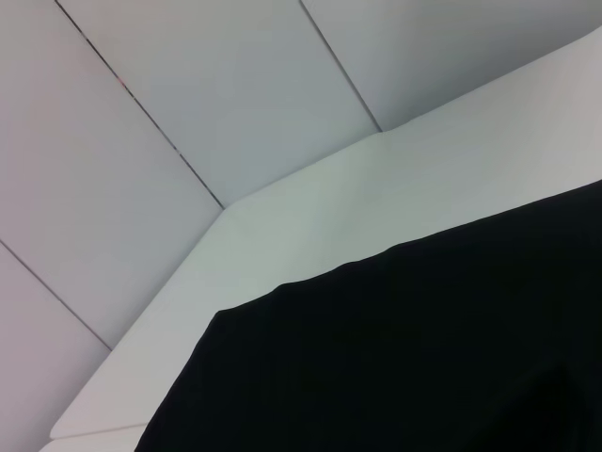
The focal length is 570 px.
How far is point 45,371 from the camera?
2.875 feet

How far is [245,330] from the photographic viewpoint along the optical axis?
0.681 meters

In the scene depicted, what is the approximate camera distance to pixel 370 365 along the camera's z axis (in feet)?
1.599

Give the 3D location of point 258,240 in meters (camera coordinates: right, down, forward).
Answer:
(-0.079, 0.020, 0.923)

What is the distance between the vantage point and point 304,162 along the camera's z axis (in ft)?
3.504

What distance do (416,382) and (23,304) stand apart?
672mm

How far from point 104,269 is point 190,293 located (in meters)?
0.171

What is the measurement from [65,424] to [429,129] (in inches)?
26.55

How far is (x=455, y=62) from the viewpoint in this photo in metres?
0.873

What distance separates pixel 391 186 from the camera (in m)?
0.772

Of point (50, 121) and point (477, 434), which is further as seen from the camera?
point (50, 121)

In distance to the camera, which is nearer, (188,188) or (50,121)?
(50,121)

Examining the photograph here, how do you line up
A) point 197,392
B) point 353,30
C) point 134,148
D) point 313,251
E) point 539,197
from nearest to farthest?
point 539,197 < point 197,392 < point 313,251 < point 353,30 < point 134,148

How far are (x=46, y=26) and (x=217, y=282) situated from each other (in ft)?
1.746

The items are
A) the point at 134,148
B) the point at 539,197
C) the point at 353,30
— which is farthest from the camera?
the point at 134,148

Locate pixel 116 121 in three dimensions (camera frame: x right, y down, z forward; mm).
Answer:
(-348, -196, 1047)

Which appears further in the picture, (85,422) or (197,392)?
(85,422)

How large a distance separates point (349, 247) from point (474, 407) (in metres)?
0.336

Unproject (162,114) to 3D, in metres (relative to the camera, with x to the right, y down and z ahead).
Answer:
(-0.275, -0.216, 1.089)

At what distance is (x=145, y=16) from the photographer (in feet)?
3.187

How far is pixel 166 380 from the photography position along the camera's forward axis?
0.715m

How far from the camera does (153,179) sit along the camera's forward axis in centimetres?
108.5

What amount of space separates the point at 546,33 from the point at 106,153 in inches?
29.16
